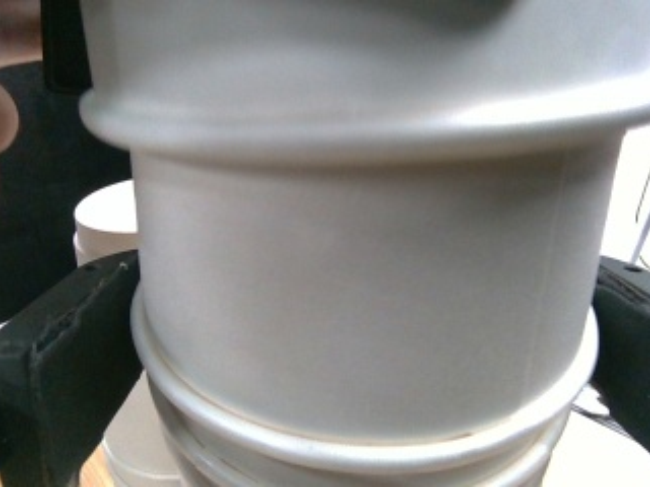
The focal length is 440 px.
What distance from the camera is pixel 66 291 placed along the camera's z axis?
73 mm

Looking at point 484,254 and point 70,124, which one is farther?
point 70,124

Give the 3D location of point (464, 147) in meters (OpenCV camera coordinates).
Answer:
(0.014, -0.010, 0.046)

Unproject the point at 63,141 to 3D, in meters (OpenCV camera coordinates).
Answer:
(-0.645, -0.254, 1.065)

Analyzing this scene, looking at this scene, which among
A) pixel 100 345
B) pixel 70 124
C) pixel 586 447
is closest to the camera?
pixel 100 345

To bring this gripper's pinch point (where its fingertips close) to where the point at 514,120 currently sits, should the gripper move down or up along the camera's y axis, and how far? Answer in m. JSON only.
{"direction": "up", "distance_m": 0.021}

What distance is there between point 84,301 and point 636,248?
177.5 centimetres

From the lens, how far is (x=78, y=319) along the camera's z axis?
0.214 ft

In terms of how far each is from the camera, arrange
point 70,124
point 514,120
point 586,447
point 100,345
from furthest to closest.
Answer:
1. point 70,124
2. point 586,447
3. point 100,345
4. point 514,120

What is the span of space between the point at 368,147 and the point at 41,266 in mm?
1338

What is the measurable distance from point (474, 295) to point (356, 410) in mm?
20

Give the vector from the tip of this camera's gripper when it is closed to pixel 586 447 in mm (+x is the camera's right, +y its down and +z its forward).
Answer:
(197, 151, 234)

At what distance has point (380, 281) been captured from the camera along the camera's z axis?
0.050m

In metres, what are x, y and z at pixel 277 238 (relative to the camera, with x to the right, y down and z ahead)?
(-0.005, -0.001, 0.050)

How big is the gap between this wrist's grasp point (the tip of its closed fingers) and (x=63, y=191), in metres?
1.215

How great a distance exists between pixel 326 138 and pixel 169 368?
0.042 meters

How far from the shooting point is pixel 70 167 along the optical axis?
1.099 meters

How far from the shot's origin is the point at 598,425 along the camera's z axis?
36.5cm

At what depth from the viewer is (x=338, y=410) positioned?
0.054 meters

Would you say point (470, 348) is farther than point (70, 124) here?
No

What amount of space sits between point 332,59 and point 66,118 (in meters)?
1.220

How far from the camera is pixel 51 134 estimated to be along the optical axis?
1040 millimetres

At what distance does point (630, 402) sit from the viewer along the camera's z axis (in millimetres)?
76

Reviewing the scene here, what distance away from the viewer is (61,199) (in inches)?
43.95

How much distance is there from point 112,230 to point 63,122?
1.102m

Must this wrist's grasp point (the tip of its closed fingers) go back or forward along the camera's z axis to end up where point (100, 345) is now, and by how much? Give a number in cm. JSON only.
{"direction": "back", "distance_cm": 4.2}
